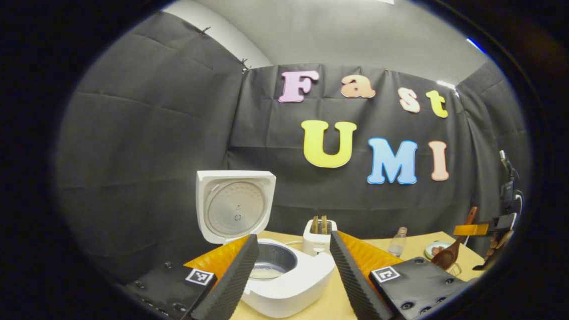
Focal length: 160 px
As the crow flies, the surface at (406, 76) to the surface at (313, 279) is 158 centimeters.
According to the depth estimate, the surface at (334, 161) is 92 centimeters from the camera.
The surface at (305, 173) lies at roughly 96 centimeters from the camera.
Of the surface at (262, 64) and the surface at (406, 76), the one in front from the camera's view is the surface at (406, 76).
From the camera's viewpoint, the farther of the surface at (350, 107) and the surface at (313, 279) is the surface at (350, 107).
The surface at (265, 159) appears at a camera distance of 103 centimeters.
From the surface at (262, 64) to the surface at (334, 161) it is 253 centimeters.
